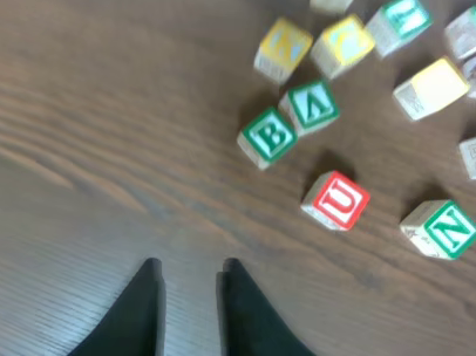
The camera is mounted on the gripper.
Tell me the gap between the fingertips and the block at (334,202). (Unit: cm)
19.2 cm.
